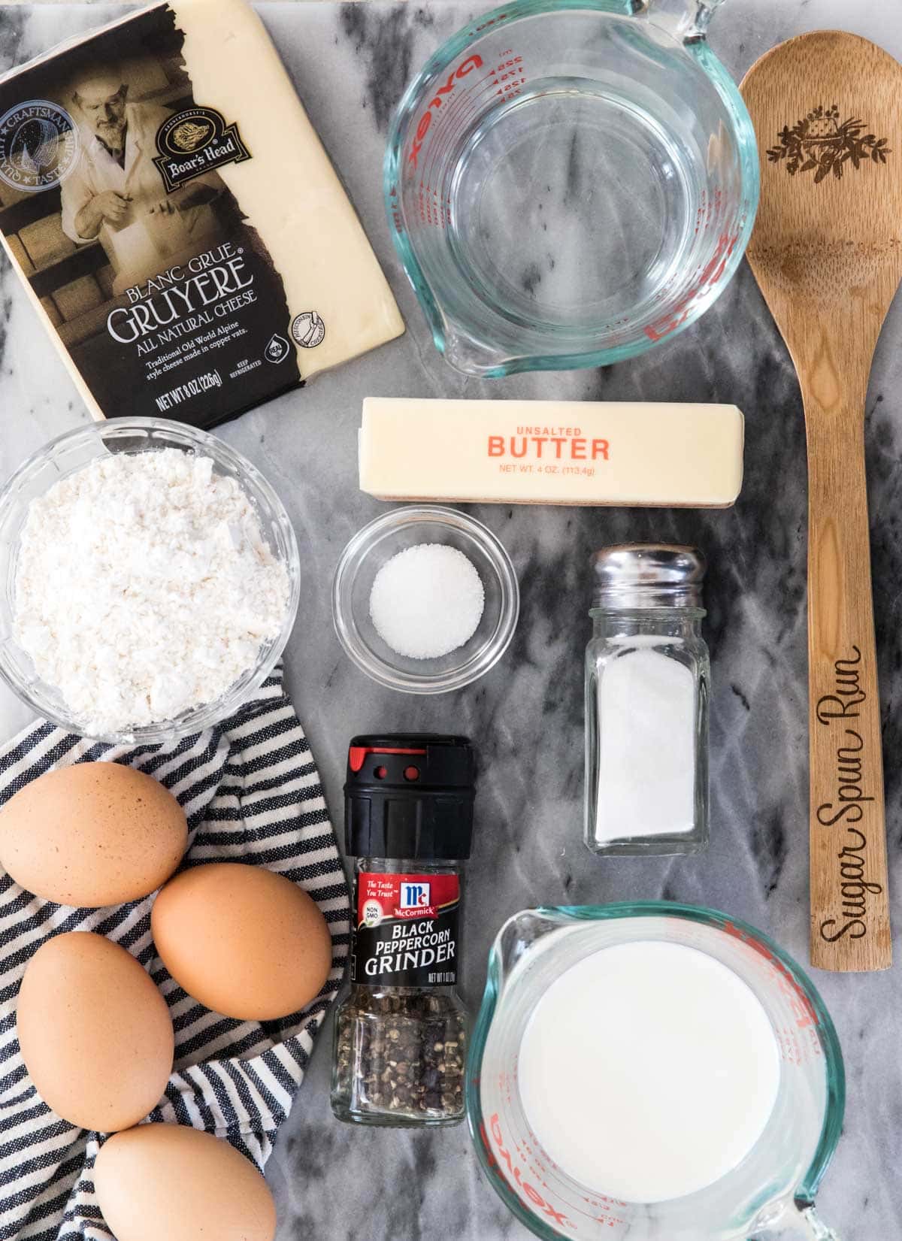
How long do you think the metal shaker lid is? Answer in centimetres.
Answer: 3.4 cm
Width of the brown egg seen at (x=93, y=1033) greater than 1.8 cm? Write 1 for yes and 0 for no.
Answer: 1
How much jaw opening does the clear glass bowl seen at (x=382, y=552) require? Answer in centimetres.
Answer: 6.2 cm
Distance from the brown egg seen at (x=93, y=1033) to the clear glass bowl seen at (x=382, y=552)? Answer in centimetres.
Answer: 17.4 cm
